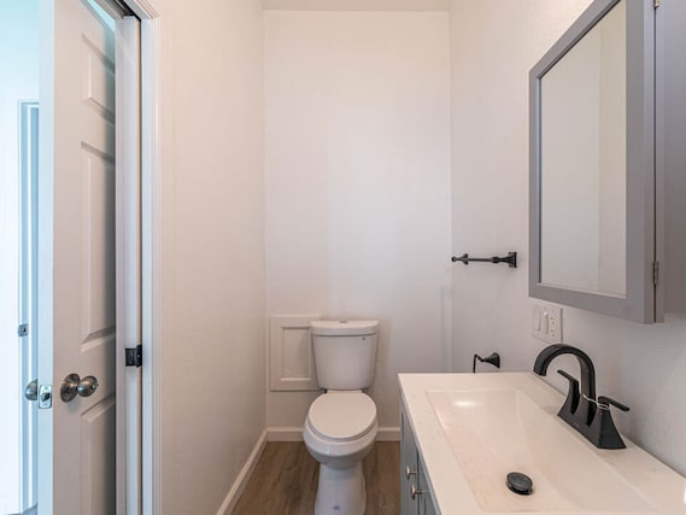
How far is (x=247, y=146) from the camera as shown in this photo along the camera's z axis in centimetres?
184

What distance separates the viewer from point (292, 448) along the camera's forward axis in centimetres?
207

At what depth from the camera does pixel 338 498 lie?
1.47 meters

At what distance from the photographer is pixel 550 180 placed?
0.90 m

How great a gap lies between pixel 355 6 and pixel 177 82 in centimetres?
151

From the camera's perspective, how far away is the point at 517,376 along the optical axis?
42.1 inches

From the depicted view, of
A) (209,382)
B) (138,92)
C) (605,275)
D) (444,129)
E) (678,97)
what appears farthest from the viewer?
(444,129)

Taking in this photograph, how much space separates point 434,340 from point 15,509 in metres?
2.20

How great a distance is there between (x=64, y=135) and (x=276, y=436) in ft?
6.55

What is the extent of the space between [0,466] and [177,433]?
3.28 ft

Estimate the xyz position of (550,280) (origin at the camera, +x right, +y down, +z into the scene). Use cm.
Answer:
(59, 7, 88)

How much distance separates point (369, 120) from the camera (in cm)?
211

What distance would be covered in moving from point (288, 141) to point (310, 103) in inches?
11.6

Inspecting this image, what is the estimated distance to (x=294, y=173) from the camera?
2138 mm

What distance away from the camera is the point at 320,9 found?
6.87 feet

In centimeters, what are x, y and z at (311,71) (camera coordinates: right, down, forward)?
(-20, -123, 212)

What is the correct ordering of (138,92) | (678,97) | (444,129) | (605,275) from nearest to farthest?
1. (678,97)
2. (605,275)
3. (138,92)
4. (444,129)

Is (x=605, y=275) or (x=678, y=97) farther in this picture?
(x=605, y=275)

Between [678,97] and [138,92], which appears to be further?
[138,92]

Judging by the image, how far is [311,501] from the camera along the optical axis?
1632 millimetres

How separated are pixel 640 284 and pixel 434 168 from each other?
1.67 m

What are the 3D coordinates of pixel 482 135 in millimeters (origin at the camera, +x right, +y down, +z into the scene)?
(688, -596, 1531)

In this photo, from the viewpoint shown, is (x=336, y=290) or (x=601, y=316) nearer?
(x=601, y=316)
